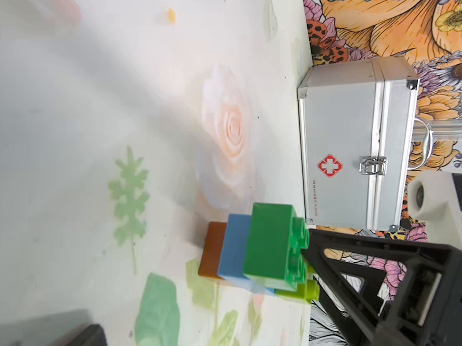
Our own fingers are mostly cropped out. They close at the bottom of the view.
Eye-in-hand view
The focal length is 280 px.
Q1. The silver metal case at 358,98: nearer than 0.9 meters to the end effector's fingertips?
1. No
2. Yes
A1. 2

